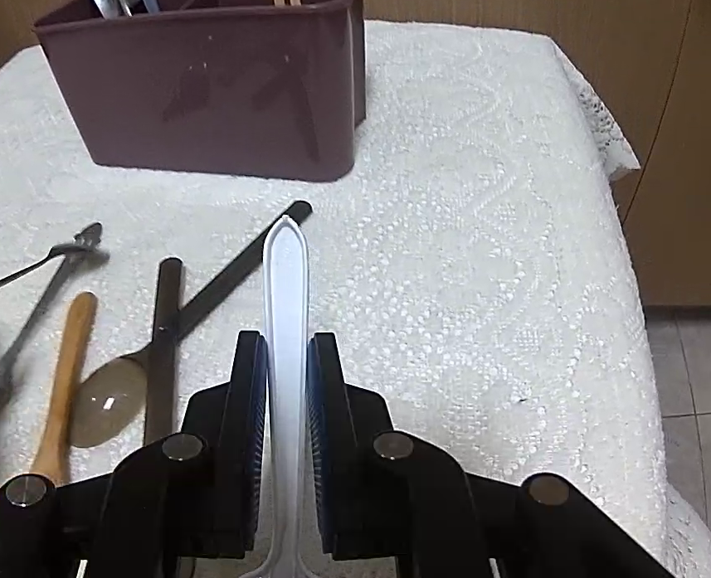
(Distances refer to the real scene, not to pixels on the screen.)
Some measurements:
The point at (664, 478) to the point at (593, 158), how far? Reply in plain English. 19.3 cm
What's the camera depth reading for the point at (696, 199)? Reply in plain English. 52.7 cm.
Which is the far one, the point at (123, 259) or the point at (664, 478)? Reply in plain English. My answer is the point at (123, 259).
Range to the point at (471, 342)? Reply in plain English. About 21.5 cm.
Judging by depth only, is the point at (630, 405) nearer to the viewer than the point at (136, 337)? Yes.
What's the range from the camera to the point at (593, 158)? Reply in plain English. The point at (593, 158) sits about 28.5 cm away.
Let me check the distance from the point at (696, 199) to the point at (630, 405). Reply in plain English. Looks like 48.2 cm.
